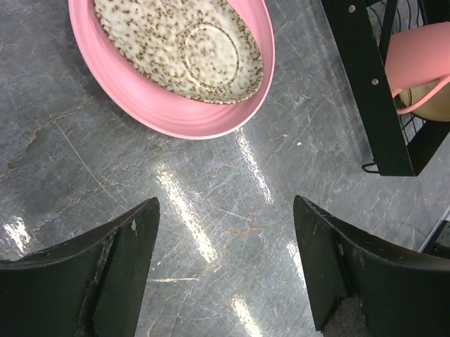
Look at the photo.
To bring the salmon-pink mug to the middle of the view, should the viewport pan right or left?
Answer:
right
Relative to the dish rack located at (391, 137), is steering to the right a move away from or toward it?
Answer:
toward
